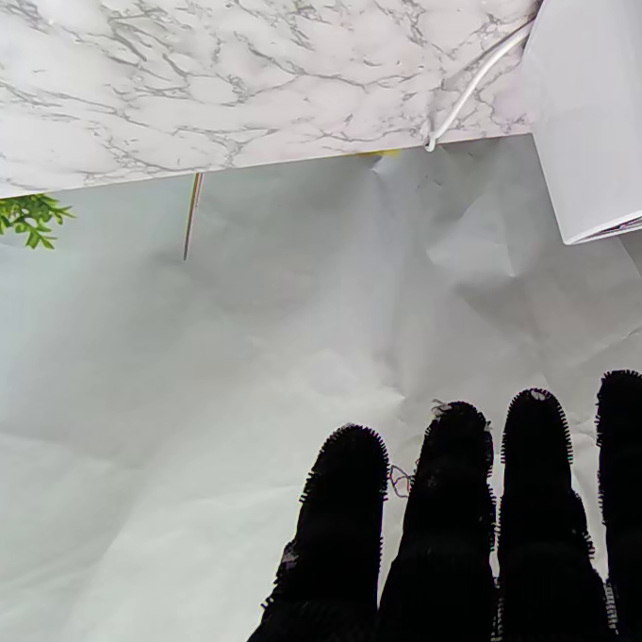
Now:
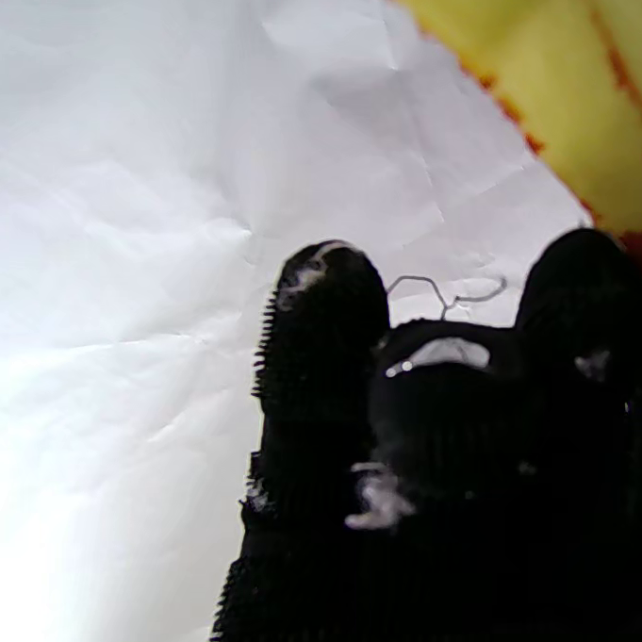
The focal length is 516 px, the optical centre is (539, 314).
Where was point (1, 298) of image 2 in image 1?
[246, 449]
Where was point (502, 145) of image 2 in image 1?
[593, 328]
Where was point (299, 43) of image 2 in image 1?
[449, 262]
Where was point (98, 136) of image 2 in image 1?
[323, 332]
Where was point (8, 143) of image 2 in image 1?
[272, 340]
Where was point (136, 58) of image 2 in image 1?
[352, 280]
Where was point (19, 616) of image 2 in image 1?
out of view
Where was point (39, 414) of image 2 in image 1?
[249, 542]
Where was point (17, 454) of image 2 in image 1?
[229, 576]
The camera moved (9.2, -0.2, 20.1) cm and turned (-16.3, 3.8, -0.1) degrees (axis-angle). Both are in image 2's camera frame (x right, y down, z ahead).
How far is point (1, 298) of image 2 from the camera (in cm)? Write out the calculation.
Same point in image 1: (246, 449)
Lens distortion: too large to triangulate
Depth by eye ≈ 52.4 cm
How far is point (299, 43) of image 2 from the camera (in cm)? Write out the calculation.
Same point in image 1: (449, 262)
Lens distortion: small
Without the rotation = (449, 262) rotated by (16.3, -3.8, 0.1) degrees = (405, 103)
Parallax in x = 405 − 299 = 106 px
Pixels from centre = 405 − 539 = -134 px
Depth = (focal length × move right − pixels from centre × move ahead) ÷ parallax = (516 × 9.2 − (-134) × 20.1) ÷ 106 = (4747.2 − (-2693.4)) ÷ 106 = 7440.6 ÷ 106 = 70.2 cm
